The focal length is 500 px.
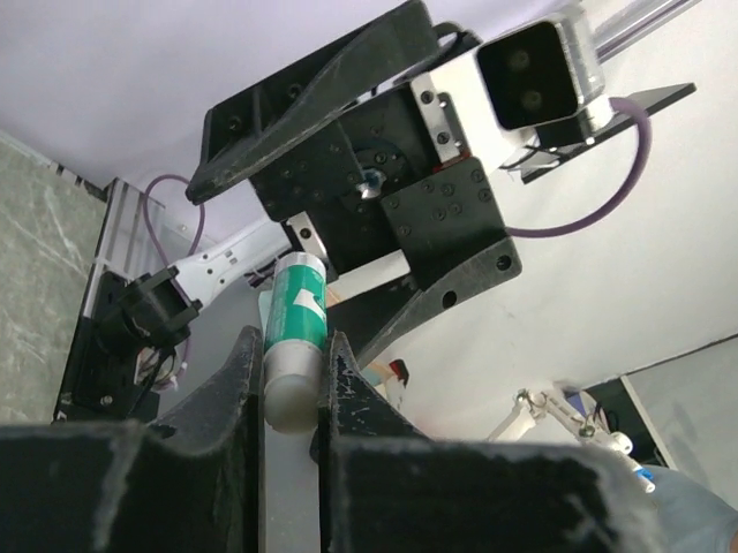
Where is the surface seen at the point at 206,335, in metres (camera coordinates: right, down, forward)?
(-0.259, 0.095, 0.774)

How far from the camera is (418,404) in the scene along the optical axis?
6.957 feet

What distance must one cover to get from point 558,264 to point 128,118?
123.3 cm

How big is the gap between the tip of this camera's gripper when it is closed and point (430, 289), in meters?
0.090

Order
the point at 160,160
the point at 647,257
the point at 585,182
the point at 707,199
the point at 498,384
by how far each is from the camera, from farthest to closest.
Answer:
the point at 498,384, the point at 647,257, the point at 707,199, the point at 585,182, the point at 160,160

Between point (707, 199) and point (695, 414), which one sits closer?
point (707, 199)

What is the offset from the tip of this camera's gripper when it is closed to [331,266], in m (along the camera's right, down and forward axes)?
(0.000, -0.023, 0.113)

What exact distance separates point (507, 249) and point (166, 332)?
42.6 cm

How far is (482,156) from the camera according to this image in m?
0.246

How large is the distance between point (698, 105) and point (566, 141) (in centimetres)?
108.9

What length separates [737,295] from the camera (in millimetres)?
1818

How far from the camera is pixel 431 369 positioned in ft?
6.247

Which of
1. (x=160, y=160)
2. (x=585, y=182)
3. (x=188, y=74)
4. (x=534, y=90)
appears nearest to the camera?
(x=534, y=90)

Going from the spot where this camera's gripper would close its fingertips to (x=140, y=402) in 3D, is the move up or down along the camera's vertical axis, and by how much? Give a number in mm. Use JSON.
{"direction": "down", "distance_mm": 142}

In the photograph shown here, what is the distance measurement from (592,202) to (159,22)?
3.576 ft

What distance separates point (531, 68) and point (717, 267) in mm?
1748

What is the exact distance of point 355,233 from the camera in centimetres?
26.2

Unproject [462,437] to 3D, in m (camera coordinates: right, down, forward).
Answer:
(0.463, 0.806, 2.536)

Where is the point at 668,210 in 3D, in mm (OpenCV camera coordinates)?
(782, -174, 1379)

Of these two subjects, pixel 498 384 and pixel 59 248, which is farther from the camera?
pixel 498 384

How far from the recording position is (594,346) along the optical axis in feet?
6.470

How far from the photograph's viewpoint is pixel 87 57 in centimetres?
61.8

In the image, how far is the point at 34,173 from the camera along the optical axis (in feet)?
2.100

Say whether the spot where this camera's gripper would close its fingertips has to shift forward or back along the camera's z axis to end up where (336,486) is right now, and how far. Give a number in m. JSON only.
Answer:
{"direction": "back", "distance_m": 0.115}

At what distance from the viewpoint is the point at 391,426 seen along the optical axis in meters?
0.078

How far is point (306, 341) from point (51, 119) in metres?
0.740

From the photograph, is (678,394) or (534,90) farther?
(678,394)
